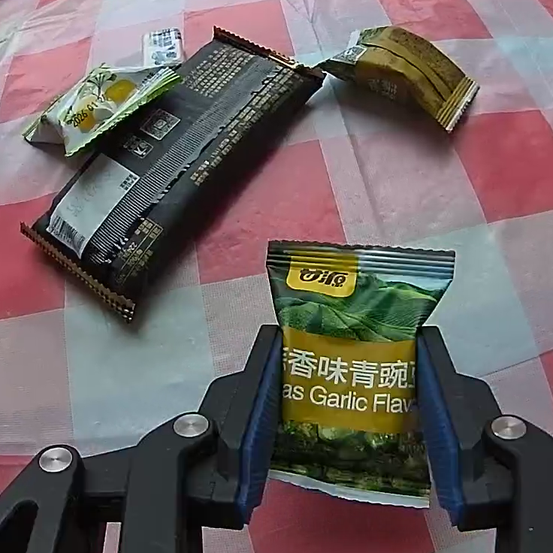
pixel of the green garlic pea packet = (x=355, y=324)
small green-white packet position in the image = (x=96, y=103)
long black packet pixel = (x=175, y=159)
